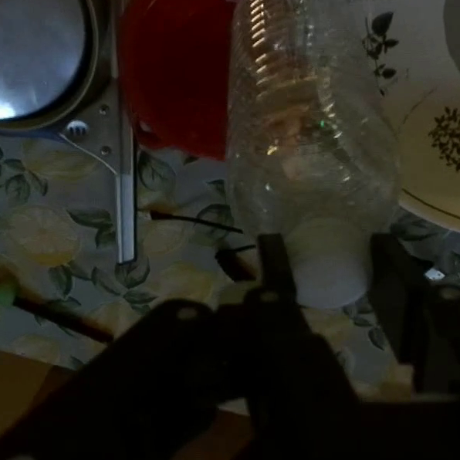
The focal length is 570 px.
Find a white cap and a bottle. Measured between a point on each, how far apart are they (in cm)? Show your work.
White cap: at (326, 243), depth ≈ 15.9 cm
Bottle: at (312, 187), depth ≈ 17.3 cm
Offset in the image plane ≈ 1.6 cm
Depth offset = 17.3 - 15.9 = 1.4 cm
Straight-line distance = sqrt(offset in the image plane^2 + depth offset^2) = sqrt(1.6^2 + 1.4^2) = 2.1 cm
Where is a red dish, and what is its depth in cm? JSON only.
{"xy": [175, 23], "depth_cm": 41.0}
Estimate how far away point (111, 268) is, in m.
0.579
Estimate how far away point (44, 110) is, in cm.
43.6
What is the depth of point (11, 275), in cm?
60.1
